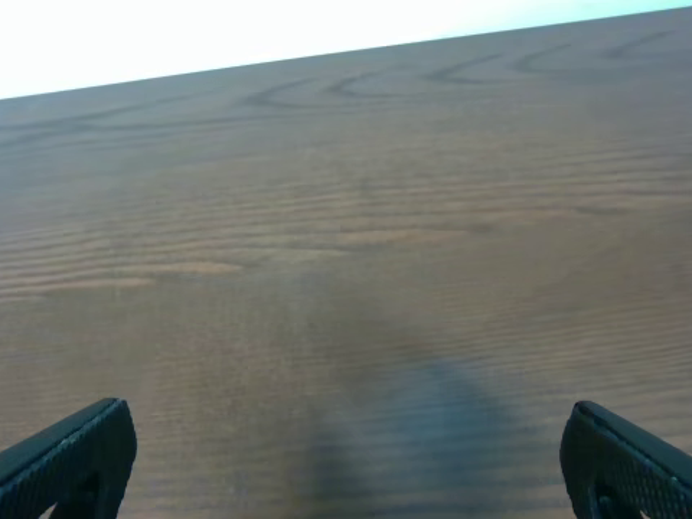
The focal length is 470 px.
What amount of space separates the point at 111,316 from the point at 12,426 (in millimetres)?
78

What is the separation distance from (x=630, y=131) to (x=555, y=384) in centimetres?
27.2

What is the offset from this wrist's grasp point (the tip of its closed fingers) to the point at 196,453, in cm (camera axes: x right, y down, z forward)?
(-7.2, 6.2, 13.4)

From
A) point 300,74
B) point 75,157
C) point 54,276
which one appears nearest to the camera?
point 54,276

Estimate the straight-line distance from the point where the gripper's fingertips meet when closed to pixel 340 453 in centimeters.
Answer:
14.3

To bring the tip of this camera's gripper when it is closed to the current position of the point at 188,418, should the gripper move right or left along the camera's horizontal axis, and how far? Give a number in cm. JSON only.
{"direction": "left", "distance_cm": 8.1}

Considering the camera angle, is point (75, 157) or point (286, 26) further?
point (286, 26)

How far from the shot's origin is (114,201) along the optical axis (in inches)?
15.14

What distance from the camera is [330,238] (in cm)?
33.2

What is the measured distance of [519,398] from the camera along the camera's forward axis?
0.237 meters

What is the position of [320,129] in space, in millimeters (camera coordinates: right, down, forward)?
(-24, -123, 441)

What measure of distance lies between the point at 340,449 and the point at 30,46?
57.1 centimetres

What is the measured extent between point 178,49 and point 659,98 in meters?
0.515

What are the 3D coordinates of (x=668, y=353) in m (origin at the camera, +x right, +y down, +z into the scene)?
(0.173, 0.051, 0.249)

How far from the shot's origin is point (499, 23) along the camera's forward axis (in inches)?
22.83

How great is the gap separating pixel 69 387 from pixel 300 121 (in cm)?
30.2

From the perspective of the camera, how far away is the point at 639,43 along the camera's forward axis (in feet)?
1.707

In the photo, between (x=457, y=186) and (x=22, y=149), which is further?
(x=22, y=149)

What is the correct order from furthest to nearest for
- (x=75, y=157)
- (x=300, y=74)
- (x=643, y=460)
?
(x=300, y=74)
(x=75, y=157)
(x=643, y=460)

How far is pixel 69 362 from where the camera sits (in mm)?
273

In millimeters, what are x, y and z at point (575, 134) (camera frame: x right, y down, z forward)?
(199, -108, 403)

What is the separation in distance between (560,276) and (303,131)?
26.2 centimetres

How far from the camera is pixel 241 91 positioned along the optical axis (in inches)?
20.18

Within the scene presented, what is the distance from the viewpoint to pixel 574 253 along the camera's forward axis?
30.6 cm

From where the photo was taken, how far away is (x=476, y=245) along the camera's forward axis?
317 millimetres

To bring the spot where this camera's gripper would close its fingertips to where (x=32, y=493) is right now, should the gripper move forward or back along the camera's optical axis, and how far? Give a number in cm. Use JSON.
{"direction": "back", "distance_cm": 2.9}

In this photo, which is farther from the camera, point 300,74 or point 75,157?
point 300,74
